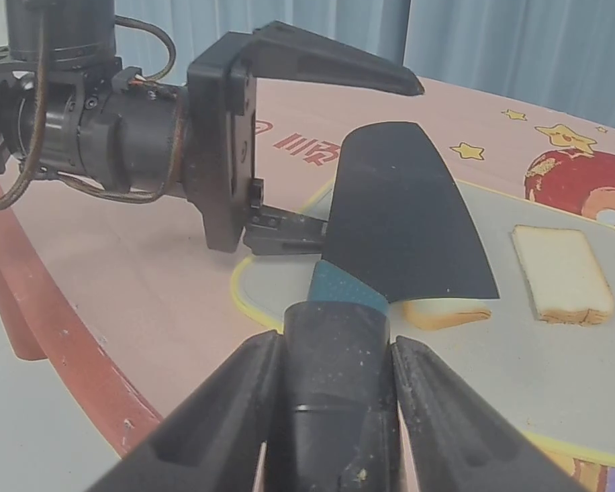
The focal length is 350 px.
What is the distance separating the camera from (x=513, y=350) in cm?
17.1

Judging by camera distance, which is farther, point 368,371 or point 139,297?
point 139,297

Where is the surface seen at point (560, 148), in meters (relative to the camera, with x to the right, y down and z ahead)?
(0.300, -0.103, 0.339)

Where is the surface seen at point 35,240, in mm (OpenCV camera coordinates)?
(-210, 6, 236)

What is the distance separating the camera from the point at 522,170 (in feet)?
0.996

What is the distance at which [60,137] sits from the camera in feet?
0.467

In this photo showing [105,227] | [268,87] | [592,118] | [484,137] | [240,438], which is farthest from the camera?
[592,118]

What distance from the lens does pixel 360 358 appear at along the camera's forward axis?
0.263 ft

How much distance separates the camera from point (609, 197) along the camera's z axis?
0.266 metres

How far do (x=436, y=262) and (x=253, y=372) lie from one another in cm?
7.1

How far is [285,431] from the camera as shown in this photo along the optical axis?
74 millimetres

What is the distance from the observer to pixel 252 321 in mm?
196

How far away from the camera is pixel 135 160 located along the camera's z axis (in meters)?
0.149

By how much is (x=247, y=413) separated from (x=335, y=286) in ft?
0.144

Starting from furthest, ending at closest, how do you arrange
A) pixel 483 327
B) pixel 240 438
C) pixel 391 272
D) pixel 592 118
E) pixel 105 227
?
pixel 592 118 > pixel 105 227 > pixel 483 327 > pixel 391 272 > pixel 240 438

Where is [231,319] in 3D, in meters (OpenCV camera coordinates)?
(-0.042, 0.041, 0.197)

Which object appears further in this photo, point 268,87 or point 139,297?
point 268,87

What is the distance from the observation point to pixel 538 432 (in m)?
0.139

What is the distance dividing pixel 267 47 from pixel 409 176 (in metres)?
0.085

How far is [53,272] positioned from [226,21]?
56.26 inches

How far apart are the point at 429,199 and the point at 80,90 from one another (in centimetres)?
16.8

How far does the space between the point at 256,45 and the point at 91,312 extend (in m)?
0.178

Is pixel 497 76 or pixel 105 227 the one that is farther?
pixel 497 76
